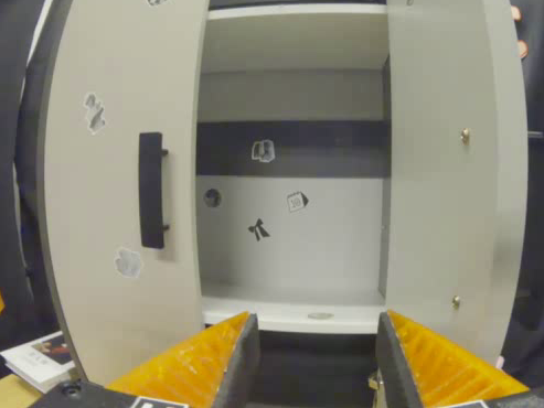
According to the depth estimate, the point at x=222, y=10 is 39.6 centimetres from the camera.
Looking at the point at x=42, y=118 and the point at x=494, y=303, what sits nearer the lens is the point at x=494, y=303.
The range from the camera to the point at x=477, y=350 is 13.0 centimetres.
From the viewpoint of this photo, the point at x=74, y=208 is 45.0 centimetres away.
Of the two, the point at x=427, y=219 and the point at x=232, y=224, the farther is the point at x=232, y=224.
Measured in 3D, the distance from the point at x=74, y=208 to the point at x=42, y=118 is 16.4 centimetres.
